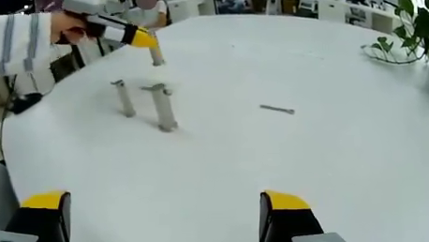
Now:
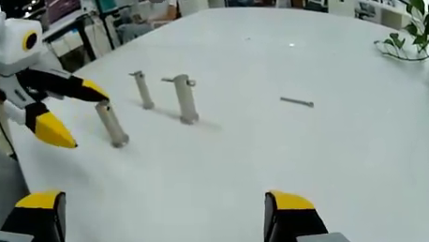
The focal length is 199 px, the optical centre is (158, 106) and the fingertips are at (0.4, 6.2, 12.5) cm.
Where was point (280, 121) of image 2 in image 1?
[260, 128]
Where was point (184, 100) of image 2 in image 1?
[162, 109]
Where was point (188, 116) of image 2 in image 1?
[167, 124]
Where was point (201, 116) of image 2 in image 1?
[180, 124]
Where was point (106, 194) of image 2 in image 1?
[87, 199]
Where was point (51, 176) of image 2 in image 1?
[38, 181]
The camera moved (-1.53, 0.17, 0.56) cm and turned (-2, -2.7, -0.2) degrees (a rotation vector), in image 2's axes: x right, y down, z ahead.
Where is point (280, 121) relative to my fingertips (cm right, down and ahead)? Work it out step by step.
In image 1: (260, 128)
Lens distortion: too large to triangulate
Depth by eye ~ 21.8 cm
Right of the camera ~ 15.5 cm
Down from the camera ~ 1.8 cm
Offset = (right, down, depth) - fingertips = (15.5, 1.8, 21.8) - (0.4, 6.2, 12.5) = (15.1, -4.4, 9.3) cm
Between the fingers? no
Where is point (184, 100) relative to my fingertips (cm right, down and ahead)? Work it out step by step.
In image 1: (162, 109)
Lens distortion: small
Without the rotation = (162, 109) rotated by (2, 2.7, 0.2) degrees = (171, 102)
Disparity in x = 171 - 184 = -13 px
Pixels from centre = 171 - 158 = 13 px
Depth = (focal length * move right - pixels from centre * move ahead) / disparity = (199 * (-1.53) - 13 * 0.56) / (-13) = (-304.47 - 7.28) / (-13) = -311.75 / (-13) = 24.0 cm
Right of the camera = (x - centre x) * depth / focal length = (184 - 158) * 24.0 / 199 = 3.1 cm
Down from the camera = (y - centre y) * depth / focal length = (100 - 106) * 24.0 / 199 = -0.7 cm
Offset = (right, down, depth) - fingertips = (3.1, -0.7, 24.0) - (0.4, 6.2, 12.5) = (2.7, -6.9, 11.5) cm
Between the fingers? no
